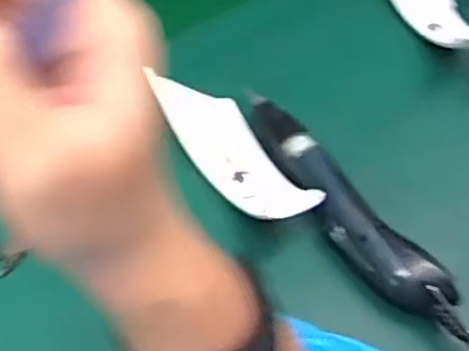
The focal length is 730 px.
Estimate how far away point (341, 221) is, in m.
0.537
